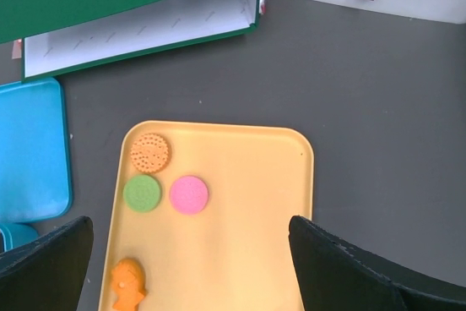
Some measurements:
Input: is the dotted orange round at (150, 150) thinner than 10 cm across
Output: Yes.
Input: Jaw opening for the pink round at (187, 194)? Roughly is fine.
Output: 5 cm.
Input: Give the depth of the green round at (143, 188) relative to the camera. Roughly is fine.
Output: 38 cm.
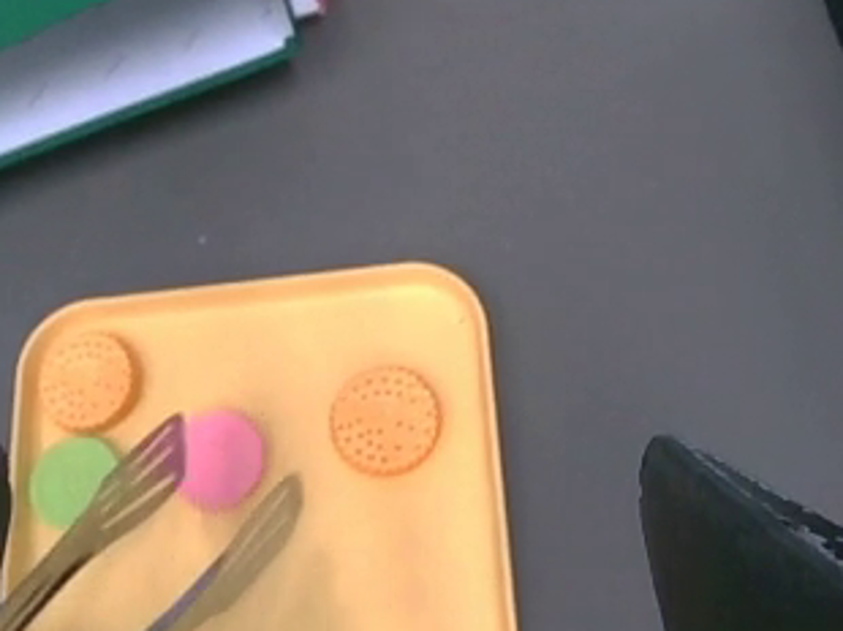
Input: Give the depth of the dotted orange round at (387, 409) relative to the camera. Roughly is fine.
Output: 47 cm.
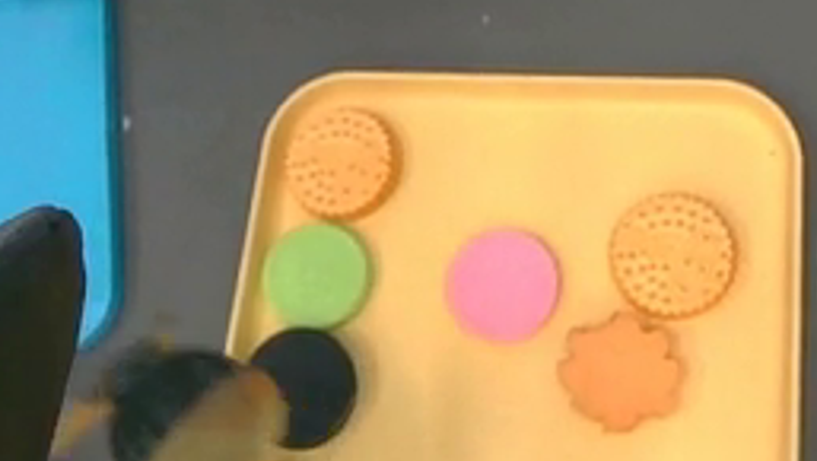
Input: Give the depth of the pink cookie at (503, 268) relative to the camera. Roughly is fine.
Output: 49 cm.
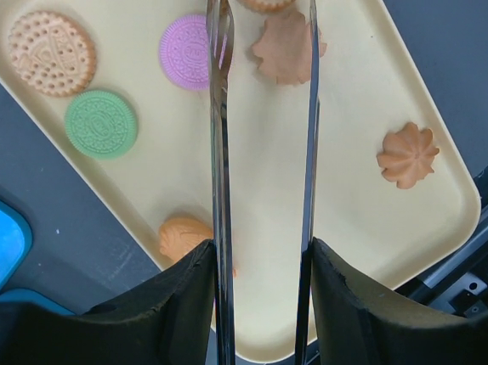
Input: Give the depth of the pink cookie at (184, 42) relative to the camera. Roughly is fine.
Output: 21 cm.
